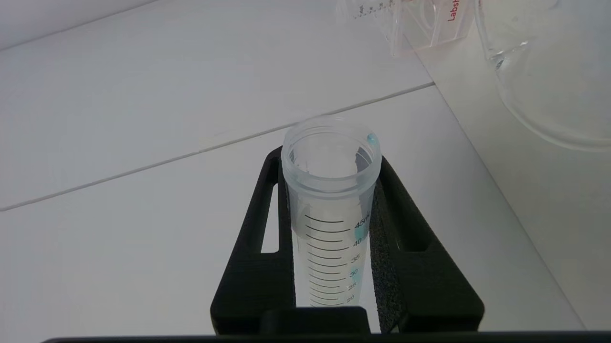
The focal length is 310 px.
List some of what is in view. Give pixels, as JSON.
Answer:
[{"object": "nearly drained test tube", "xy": [331, 190]}]

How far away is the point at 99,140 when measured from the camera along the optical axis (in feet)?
1.53

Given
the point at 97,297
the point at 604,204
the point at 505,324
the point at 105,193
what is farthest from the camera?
the point at 105,193

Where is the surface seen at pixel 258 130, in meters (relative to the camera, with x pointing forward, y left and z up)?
(0.422, 0.060, 0.053)

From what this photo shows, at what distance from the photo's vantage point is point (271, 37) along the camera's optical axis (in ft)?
1.63

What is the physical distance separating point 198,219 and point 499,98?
0.35 metres

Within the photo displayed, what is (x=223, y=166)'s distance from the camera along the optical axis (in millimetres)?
406

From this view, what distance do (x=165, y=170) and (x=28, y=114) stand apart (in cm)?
31.9

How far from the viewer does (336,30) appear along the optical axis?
47.7cm

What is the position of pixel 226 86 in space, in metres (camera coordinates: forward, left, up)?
(0.466, 0.115, 0.125)

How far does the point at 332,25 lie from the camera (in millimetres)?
484

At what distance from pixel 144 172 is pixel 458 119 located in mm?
417

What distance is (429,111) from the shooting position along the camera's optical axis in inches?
15.27

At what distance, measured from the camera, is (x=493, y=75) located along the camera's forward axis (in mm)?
291

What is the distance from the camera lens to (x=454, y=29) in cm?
29.1

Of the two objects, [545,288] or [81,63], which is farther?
[81,63]

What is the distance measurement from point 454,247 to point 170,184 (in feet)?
1.15

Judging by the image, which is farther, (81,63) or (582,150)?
(81,63)
